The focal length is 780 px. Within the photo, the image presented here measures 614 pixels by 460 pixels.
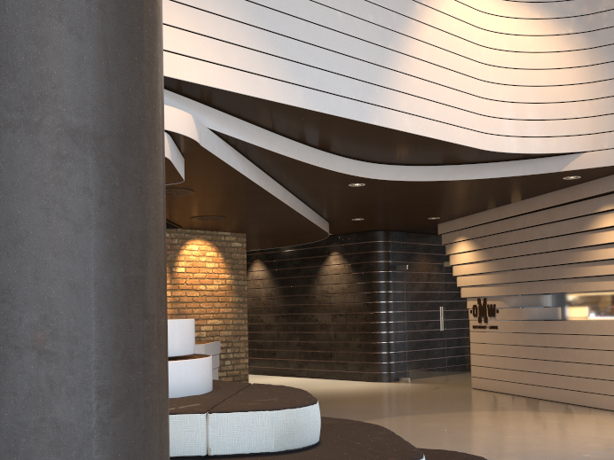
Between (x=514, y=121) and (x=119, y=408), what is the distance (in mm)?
7888

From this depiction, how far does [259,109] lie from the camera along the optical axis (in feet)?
20.6

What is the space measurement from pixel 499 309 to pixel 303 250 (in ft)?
15.4

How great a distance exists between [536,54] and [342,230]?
5976mm

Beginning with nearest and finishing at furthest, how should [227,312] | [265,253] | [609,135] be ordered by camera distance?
[609,135] < [227,312] < [265,253]

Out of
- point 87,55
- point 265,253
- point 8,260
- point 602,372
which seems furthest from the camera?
point 265,253

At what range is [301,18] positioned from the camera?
20.8 ft

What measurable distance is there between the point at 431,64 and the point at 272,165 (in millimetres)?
1781

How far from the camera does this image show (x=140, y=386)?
913 millimetres

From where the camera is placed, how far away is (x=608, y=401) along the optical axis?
30.6 ft

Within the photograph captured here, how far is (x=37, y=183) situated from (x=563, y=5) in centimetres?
849

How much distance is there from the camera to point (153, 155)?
98 centimetres

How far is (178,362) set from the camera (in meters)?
3.39

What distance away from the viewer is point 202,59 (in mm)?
5600

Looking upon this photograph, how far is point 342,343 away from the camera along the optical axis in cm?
1433

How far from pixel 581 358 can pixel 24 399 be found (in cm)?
988

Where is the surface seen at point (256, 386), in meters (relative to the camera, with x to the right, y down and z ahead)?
(-0.25, 0.77, 3.79)

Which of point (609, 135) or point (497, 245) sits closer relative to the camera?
point (609, 135)

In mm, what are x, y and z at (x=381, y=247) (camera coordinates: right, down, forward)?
(1318, 322, 13942)

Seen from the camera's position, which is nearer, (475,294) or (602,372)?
(602,372)

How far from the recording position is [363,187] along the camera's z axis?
30.0 feet

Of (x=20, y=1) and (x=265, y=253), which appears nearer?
(x=20, y=1)

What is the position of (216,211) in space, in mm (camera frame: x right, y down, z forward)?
(-1098, -223, 9568)
